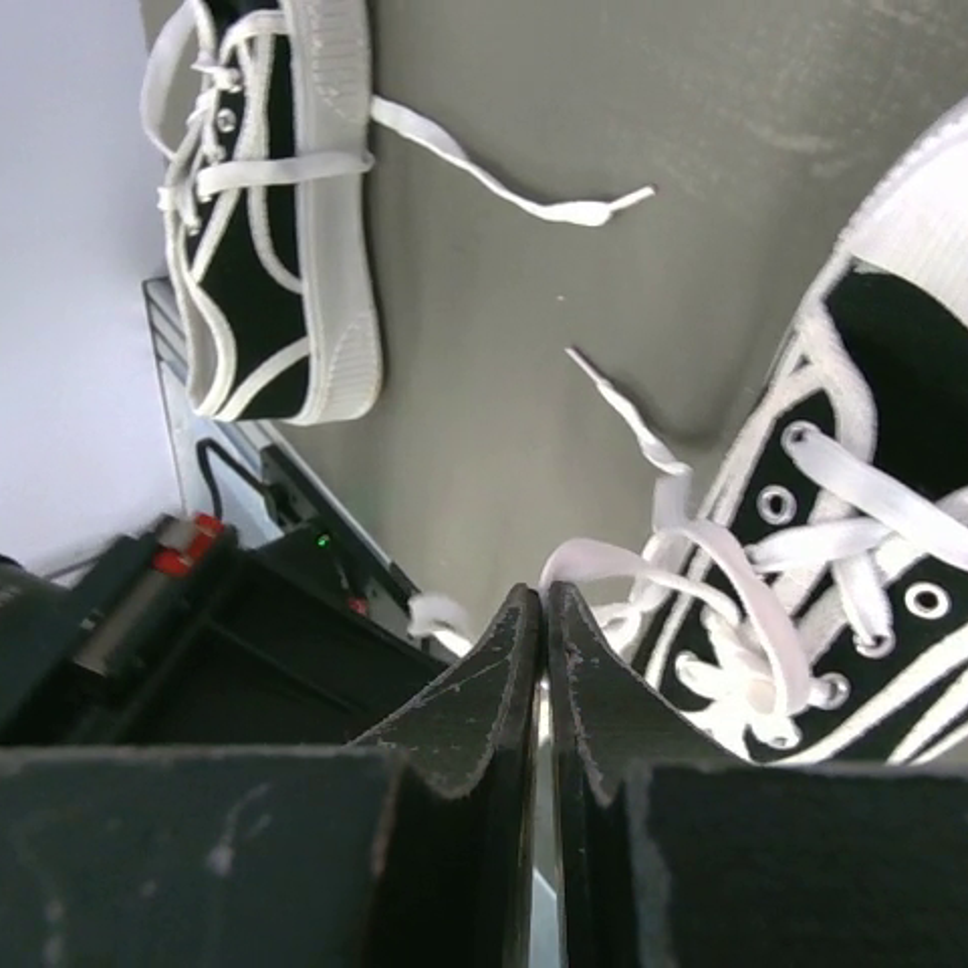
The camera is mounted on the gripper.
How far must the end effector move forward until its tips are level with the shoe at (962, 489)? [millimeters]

21 millimeters

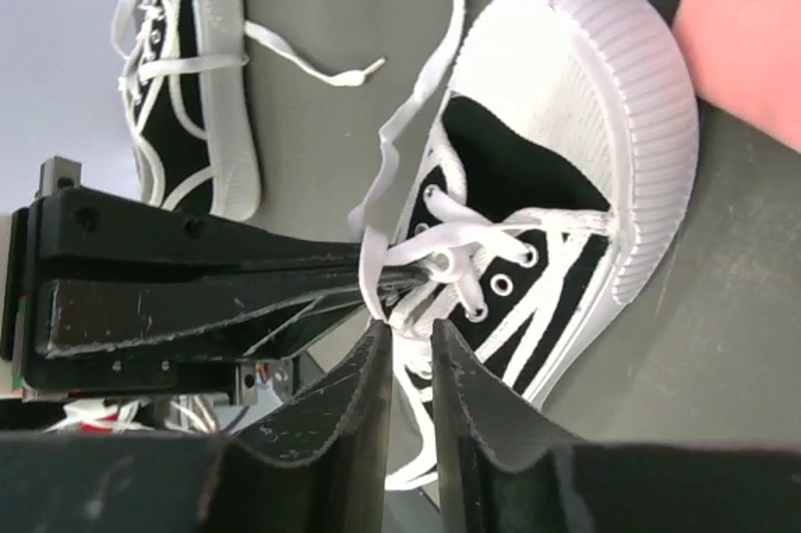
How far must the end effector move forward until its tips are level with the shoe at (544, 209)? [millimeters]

48 millimeters

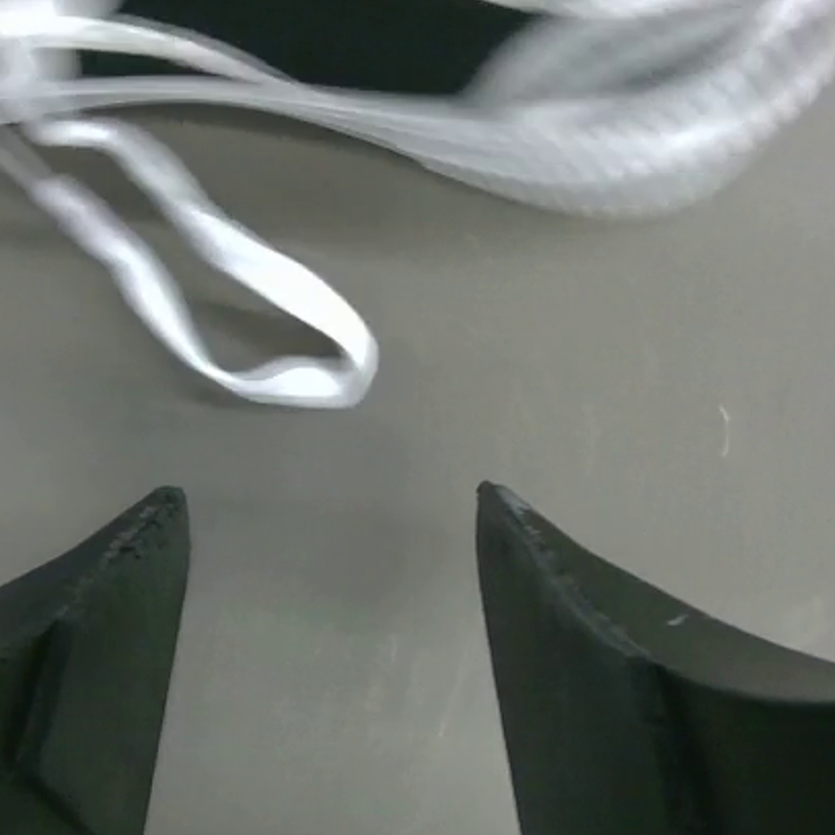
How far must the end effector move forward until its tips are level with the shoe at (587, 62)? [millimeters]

37 millimeters

